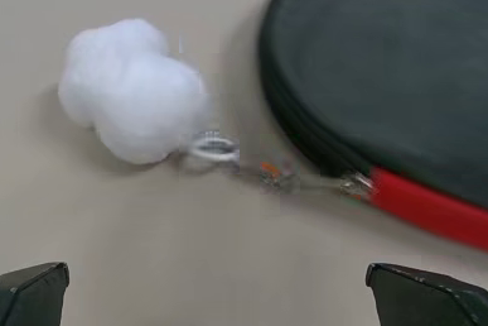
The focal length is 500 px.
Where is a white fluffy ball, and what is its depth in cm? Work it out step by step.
Pixel: (131, 91)
Opposite edges: (78, 35), (183, 148)
Size in pixels = sqrt((183 - 78)^2 + (148 - 35)^2) = 154 px
Actual size ≈ 5.7 cm
Distance from the camera = focal length * actual size / size in pixels = 500 * 5.7 / 154 = 18.5 cm
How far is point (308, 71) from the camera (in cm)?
19.3
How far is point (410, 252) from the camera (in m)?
0.16
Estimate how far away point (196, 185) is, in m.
0.18
